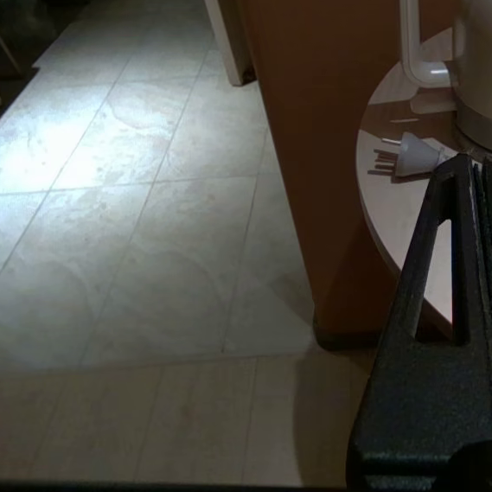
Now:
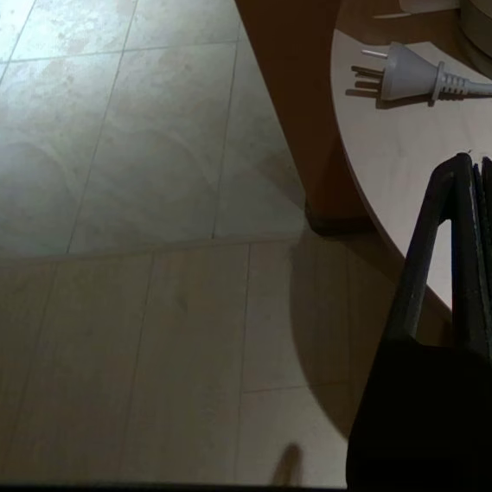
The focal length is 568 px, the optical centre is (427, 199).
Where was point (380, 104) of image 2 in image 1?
[394, 179]
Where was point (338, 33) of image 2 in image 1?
[362, 132]
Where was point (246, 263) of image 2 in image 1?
[252, 375]
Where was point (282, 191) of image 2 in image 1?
[291, 308]
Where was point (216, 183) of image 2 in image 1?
[229, 300]
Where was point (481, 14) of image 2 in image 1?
[472, 111]
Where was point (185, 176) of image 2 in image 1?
[200, 293]
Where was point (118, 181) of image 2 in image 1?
[136, 297]
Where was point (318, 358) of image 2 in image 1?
[319, 472]
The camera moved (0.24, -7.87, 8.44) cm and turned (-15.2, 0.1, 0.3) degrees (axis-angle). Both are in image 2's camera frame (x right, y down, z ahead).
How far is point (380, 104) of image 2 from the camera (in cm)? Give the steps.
Same point in image 1: (394, 179)
Lens distortion: small
Without the rotation = (394, 179) rotated by (15.2, -0.1, -0.3) degrees = (391, 23)
Parallax in y = 23 - 104 = -81 px
Pixels from centre = 23 - 199 = -176 px
Depth = (focal length × move down - pixels from centre × move ahead) / parallax = (568 × (-7.87) - (-176) × 8.44) / (-81) = (-4470.16 - (-1485.44)) / (-81) = -2984.72 / (-81) = 36.8 cm
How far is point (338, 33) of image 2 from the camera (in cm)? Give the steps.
Same point in image 1: (362, 132)
Lens distortion: small
Without the rotation = (362, 132) rotated by (15.2, -0.1, -0.3) degrees = (356, -29)
Parallax in y = -29 - 33 = -62 px
Pixels from centre = -29 - 199 = -228 px
Depth = (focal length × move down - pixels from centre × move ahead) / parallax = (568 × (-7.87) - (-228) × 8.44) / (-62) = (-4470.16 - (-1924.32)) / (-62) = -2545.84 / (-62) = 41.1 cm
